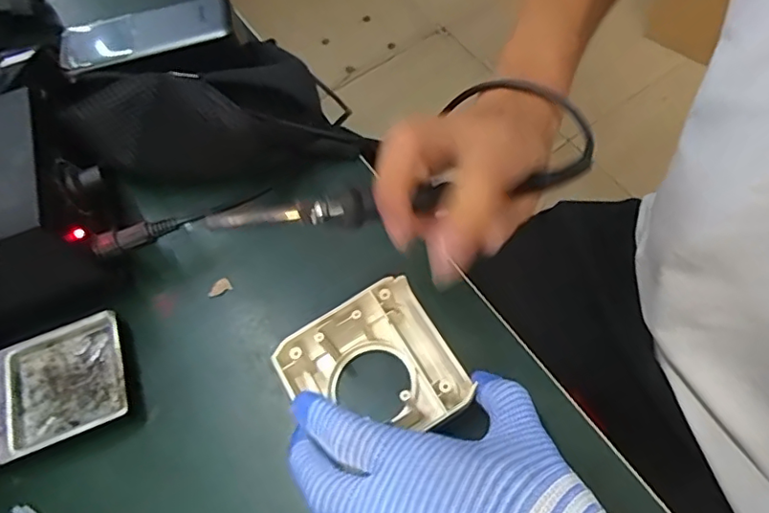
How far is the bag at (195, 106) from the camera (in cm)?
41.4
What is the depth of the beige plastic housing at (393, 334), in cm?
33.3
